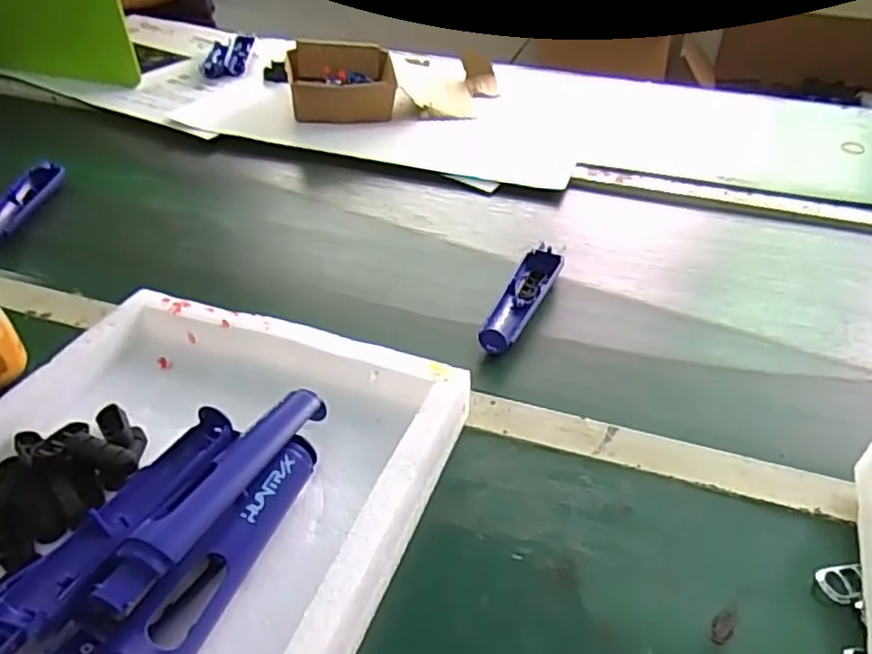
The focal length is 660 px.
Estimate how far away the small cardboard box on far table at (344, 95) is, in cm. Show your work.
Opposite edges: (288, 82), (397, 82)
Real span ≈ 15.7 cm
Span in the image = 397 - 288 = 109 px
Distance = focal length × real span / span in the image = 660 × 15.7 / 109 = 95.1 cm
